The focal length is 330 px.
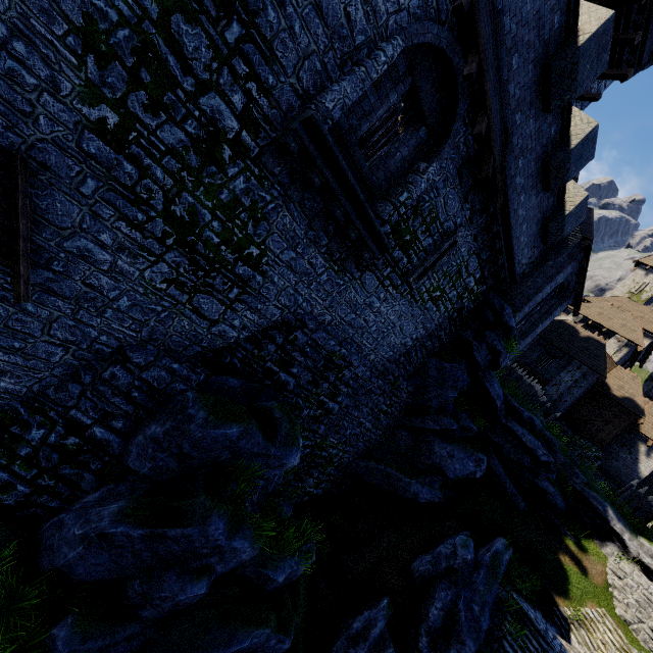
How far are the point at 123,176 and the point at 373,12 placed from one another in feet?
18.4

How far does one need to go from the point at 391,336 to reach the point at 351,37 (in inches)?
360

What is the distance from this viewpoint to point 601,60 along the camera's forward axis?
872cm

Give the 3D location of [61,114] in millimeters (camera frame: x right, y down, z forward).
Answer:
(-3998, -3197, 4930)

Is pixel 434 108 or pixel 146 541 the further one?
pixel 434 108

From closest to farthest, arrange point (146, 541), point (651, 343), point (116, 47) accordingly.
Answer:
point (116, 47) < point (146, 541) < point (651, 343)

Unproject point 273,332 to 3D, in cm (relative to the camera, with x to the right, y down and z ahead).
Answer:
(-153, 16, 953)

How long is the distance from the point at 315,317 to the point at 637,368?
297 feet

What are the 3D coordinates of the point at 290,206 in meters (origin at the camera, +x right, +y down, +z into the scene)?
(-0.85, -2.80, 7.64)

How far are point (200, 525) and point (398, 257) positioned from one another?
8.90 m

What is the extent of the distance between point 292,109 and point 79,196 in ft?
13.8

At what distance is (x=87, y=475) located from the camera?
24.5 feet

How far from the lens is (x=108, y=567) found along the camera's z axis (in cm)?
663

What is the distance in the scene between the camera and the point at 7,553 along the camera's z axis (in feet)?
20.6

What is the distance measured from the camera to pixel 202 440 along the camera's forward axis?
7242 mm

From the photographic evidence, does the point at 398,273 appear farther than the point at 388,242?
Yes

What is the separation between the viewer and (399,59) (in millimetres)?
7352

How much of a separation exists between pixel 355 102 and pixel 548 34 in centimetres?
526

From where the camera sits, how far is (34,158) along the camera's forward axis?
505cm

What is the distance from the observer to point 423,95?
8062 millimetres

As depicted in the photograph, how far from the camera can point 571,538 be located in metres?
18.0

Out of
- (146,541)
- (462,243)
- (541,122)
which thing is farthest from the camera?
(462,243)

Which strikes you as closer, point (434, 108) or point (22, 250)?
point (22, 250)
